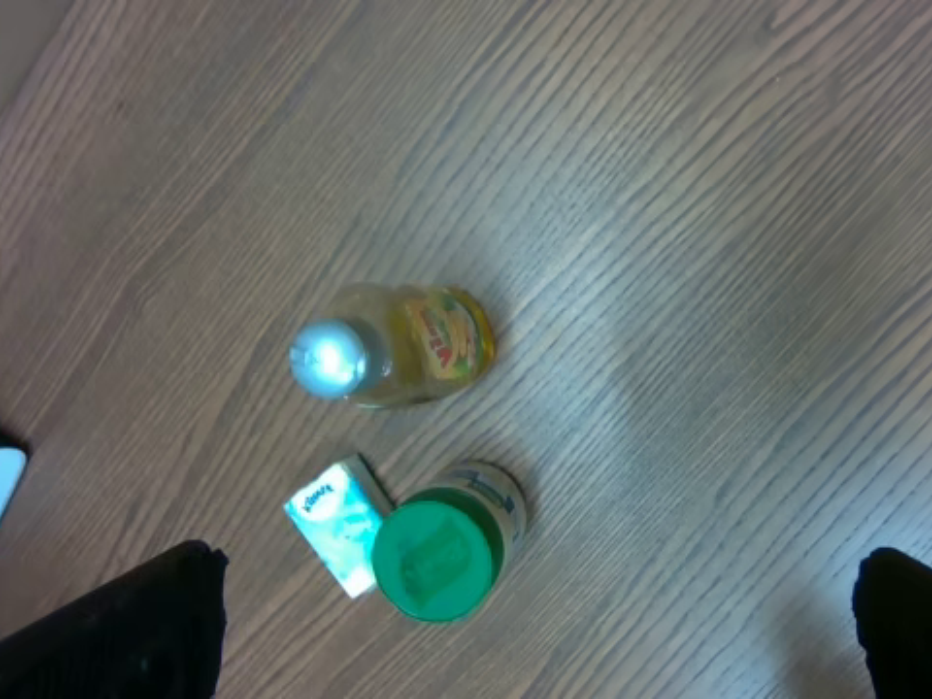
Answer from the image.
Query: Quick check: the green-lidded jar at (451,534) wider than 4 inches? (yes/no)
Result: No
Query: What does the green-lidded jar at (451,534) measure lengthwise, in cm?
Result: 9.7
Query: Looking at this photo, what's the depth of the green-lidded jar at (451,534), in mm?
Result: 321
